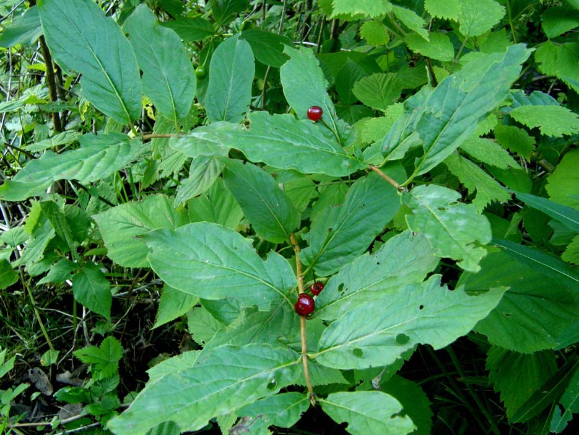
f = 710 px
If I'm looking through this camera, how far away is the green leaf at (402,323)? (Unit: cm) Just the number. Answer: 34.2
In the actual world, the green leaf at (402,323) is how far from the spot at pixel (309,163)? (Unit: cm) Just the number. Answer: 10.6
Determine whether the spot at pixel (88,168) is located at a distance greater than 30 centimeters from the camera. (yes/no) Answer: Yes
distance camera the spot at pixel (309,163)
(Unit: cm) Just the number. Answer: 39.5
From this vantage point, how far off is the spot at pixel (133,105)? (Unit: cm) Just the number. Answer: 44.7
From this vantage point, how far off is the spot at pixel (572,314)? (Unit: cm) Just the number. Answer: 45.4
